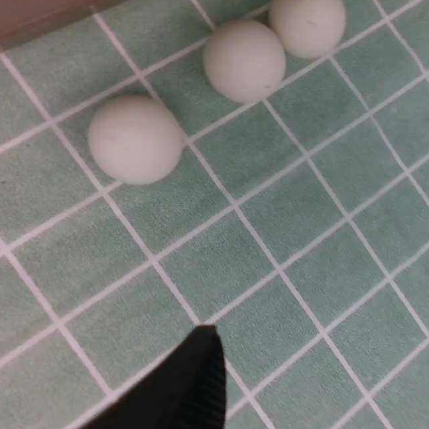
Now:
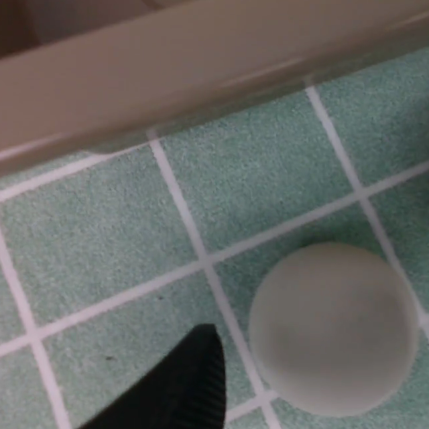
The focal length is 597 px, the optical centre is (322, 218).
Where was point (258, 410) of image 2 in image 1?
[101, 197]
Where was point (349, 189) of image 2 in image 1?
[132, 73]
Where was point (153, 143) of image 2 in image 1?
[1, 55]
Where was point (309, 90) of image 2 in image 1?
[96, 15]
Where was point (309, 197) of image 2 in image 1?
[108, 79]
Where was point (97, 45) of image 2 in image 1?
out of view
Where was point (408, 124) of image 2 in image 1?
[161, 32]
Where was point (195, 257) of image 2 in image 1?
[44, 120]
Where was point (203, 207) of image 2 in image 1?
[43, 91]
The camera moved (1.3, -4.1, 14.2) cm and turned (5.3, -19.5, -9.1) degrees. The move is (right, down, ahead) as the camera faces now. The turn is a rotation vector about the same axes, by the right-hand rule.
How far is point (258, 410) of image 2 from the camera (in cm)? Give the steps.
In image 1: (101, 197)
Lens distortion: small
Corrected for the turn = (101, 197) rotated by (-5.3, 19.5, 9.1) degrees = (314, 235)
Parallax in y = 235 - 410 = -175 px
Pixels from centre = 235 - 218 = 17 px
Depth = (focal length * move down - pixels from centre * move ahead) / parallax = (597 * (-4.1) - 17 * 14.2) / (-175) = (-2447.7 - 241.4) / (-175) = -2689.1 / (-175) = 15.4 cm
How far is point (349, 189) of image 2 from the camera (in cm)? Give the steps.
In image 1: (132, 73)
Lens distortion: small
Corrected for the turn = (132, 73) rotated by (-5.3, 19.5, 9.1) degrees = (361, 125)
Parallax in y = 125 - 189 = -64 px
Pixels from centre = 125 - 218 = -93 px
Depth = (focal length * move down - pixels from centre * move ahead) / parallax = (597 * (-4.1) - (-93) * 14.2) / (-64) = (-2447.7 - (-1320.6)) / (-64) = -1127.1 / (-64) = 17.6 cm
